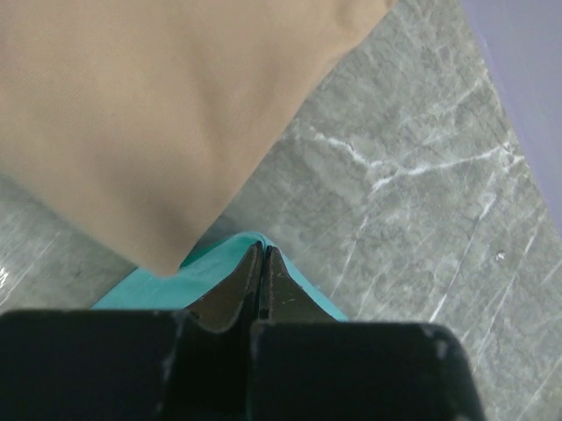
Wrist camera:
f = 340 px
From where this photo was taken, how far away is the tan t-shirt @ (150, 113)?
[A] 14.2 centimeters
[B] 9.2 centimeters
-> [A] 14.2 centimeters
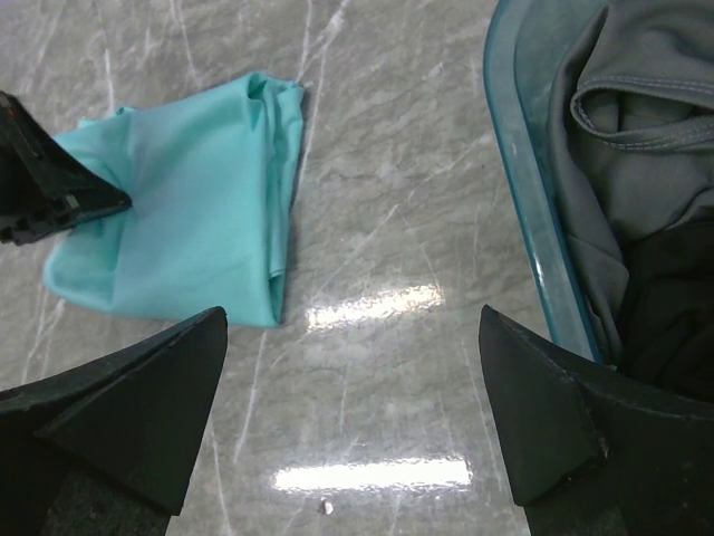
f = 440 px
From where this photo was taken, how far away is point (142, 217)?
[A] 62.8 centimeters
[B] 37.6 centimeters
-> [B] 37.6 centimeters
